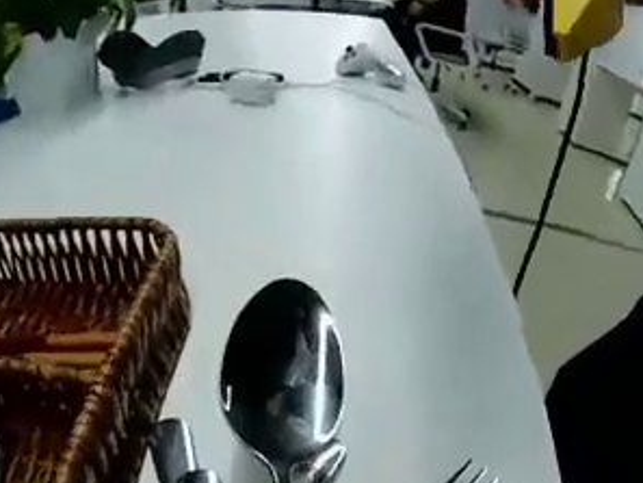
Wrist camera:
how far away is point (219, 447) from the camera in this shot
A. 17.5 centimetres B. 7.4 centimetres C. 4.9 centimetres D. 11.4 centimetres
A.
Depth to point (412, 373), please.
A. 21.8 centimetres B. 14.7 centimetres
A.
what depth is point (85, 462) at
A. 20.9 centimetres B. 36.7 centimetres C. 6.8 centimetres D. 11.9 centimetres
D.
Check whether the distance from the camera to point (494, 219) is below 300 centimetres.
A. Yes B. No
A.
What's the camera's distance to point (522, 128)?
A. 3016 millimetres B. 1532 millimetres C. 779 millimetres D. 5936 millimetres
A.
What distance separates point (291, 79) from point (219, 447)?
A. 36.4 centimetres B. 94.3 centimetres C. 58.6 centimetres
C.
